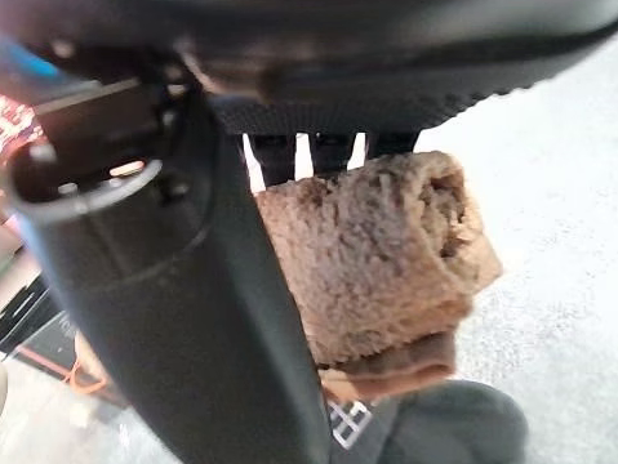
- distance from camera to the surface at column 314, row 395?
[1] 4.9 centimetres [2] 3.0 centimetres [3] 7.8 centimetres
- 3
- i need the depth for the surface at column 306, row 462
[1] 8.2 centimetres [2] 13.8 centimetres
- 1
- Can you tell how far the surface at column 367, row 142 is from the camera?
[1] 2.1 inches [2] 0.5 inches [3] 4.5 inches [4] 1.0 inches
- 3
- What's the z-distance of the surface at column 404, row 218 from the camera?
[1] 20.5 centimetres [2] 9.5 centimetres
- 2
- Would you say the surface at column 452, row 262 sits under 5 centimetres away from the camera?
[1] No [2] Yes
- 1
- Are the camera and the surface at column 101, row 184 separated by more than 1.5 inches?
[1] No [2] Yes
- 2
